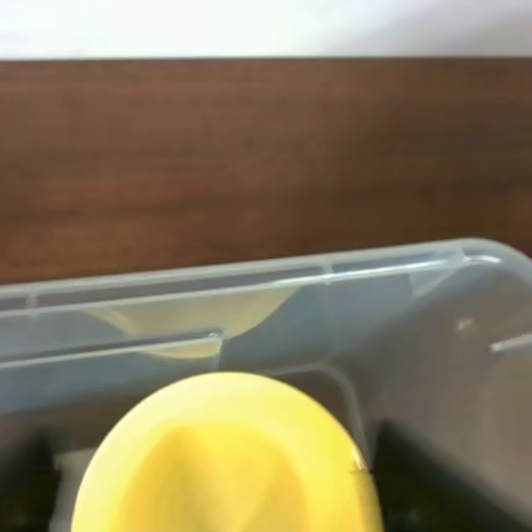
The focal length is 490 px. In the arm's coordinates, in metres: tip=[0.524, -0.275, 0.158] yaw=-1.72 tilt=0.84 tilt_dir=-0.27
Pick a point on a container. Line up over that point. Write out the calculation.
Container: at (419, 333)
Spot straight below the gripper: (178, 457)
Offset right in the image ≈ 0.088 m
Offset up in the image ≈ 0.046 m
Image right, in the arm's axes = (cos(yaw), sin(yaw)) = (cos(-1.72), sin(-1.72)) = (-0.149, -0.989)
Image up, in the arm's axes = (-sin(yaw), cos(yaw)) = (0.989, -0.149)
Move = offset right × image right + offset up × image up = 0.088 × (-0.149, -0.989) + 0.046 × (0.989, -0.149) = (0.032, -0.094) m
Goal = tip + move = (0.524, -0.275) + (0.032, -0.094) = (0.556, -0.369) m
Length of the move = √(0.032² + (-0.094)²) = 0.099 m
Lined up to begin with (within 0.02 m)? 0.099 ≥ 0.02, so no
